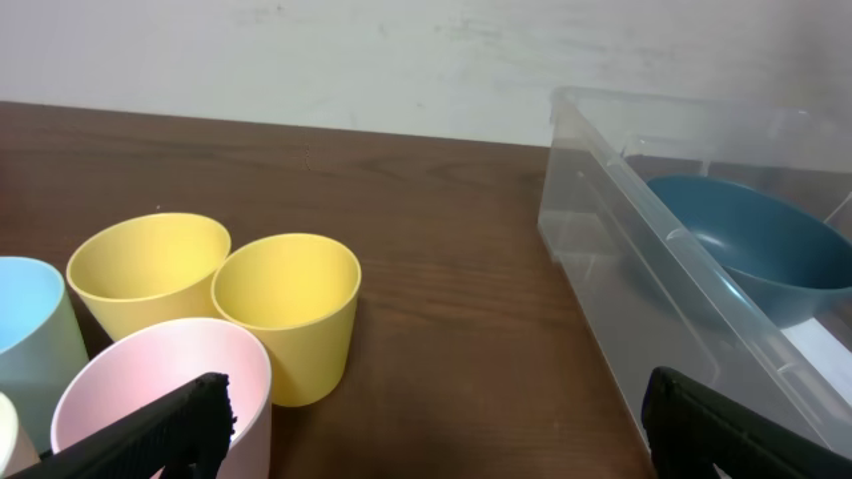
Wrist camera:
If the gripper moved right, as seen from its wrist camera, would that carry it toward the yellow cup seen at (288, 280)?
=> no
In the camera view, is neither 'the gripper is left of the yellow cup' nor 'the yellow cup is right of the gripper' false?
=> no
